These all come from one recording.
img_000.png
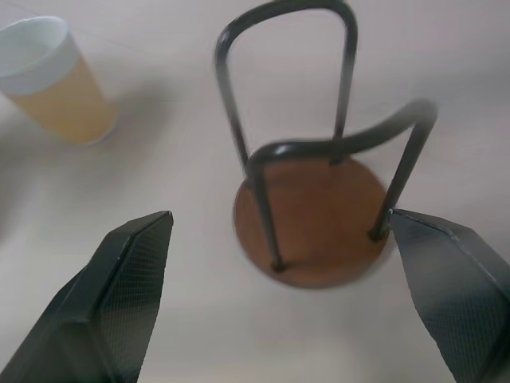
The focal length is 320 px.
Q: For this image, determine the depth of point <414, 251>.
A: 3.5 in.
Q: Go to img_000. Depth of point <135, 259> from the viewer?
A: 2.8 in.
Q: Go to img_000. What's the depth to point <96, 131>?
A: 11.1 in.
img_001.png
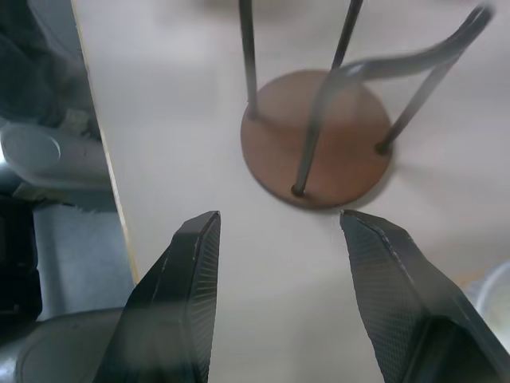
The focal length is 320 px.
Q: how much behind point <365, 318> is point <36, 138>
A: 11.4 in.
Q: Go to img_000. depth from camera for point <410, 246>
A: 3.5 in.
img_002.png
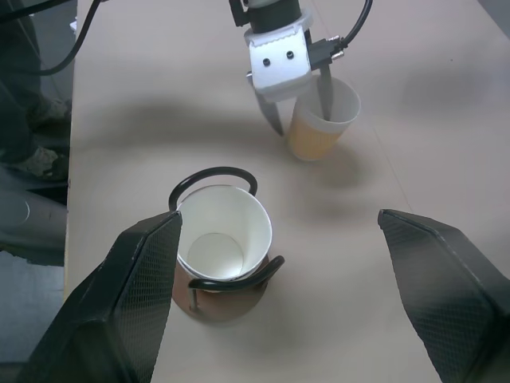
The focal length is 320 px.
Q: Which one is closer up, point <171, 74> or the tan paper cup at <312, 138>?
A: The tan paper cup at <312, 138>.
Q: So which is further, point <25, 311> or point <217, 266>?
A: Point <25, 311>.
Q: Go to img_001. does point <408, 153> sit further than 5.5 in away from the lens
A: Yes.
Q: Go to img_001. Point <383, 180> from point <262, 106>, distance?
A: 3.9 in.
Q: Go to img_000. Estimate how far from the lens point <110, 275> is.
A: 2.5 in.
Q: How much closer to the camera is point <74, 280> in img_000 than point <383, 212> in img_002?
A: 1.5 in.
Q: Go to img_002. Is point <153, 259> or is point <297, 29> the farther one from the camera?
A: Point <297, 29>.
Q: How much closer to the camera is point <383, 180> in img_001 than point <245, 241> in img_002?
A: 3.7 in.
